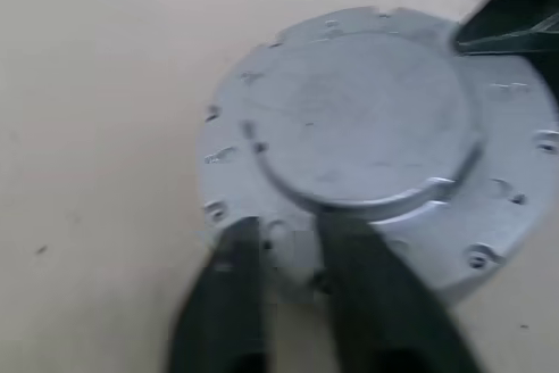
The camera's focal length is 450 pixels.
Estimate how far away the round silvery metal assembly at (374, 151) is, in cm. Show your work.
Physical span ≈ 8.3 cm
Endpoints: (200, 141), (558, 162)
Span in the image = √((558 - 200)² + (162 - 141)²) = 359 px
Depth = focal length × physical span / span in the image = 450 × 8.3 / 359 = 10.4 cm
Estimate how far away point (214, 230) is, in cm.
10.5
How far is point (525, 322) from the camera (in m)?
0.122
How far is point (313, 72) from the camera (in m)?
0.118
